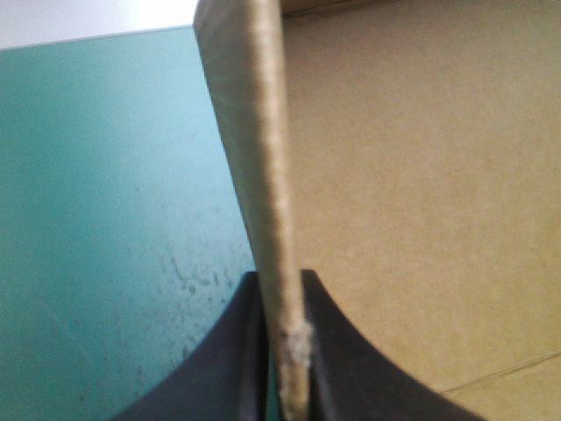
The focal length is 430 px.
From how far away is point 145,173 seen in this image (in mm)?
381

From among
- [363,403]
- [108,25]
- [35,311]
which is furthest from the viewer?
[108,25]

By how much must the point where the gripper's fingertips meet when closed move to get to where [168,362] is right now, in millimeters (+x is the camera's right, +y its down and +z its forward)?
(-79, 93, 194)

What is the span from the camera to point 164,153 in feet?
1.284

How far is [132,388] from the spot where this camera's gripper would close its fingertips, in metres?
0.236

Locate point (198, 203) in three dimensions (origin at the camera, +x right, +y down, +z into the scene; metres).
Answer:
(-0.067, 0.012, 0.372)

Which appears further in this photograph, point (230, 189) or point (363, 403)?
point (230, 189)

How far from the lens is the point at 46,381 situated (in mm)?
300

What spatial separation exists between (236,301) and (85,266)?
0.281 m

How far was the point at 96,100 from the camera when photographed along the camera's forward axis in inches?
16.07

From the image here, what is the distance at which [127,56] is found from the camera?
1.422ft

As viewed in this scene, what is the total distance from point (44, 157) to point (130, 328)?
0.169 metres

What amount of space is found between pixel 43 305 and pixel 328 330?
30.5 centimetres

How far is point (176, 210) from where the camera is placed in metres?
0.367

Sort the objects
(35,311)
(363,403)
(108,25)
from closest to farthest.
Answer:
(363,403) < (35,311) < (108,25)

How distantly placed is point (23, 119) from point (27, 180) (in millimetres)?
62

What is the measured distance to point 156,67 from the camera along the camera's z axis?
1.416ft

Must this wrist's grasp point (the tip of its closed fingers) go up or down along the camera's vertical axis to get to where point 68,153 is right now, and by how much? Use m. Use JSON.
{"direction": "up", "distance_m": 0.063}

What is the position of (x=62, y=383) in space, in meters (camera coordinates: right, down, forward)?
(-0.147, 0.134, 0.301)

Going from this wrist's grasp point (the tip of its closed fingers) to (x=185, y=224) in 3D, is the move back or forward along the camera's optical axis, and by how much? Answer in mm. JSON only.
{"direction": "forward", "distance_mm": 242}

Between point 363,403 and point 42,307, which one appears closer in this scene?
point 363,403

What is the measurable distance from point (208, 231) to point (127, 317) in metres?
0.089

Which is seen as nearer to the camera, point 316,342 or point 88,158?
point 316,342

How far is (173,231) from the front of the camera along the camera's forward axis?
359 millimetres

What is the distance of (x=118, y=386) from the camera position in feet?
0.996

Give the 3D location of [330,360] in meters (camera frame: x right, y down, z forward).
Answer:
(0.009, 0.029, 0.074)

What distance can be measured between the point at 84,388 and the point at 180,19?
1.163 feet
